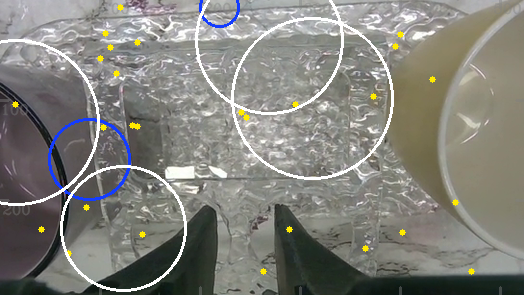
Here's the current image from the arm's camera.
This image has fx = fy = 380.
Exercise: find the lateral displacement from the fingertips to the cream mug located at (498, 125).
0.136 m to the right

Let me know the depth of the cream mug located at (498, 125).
0.203 m

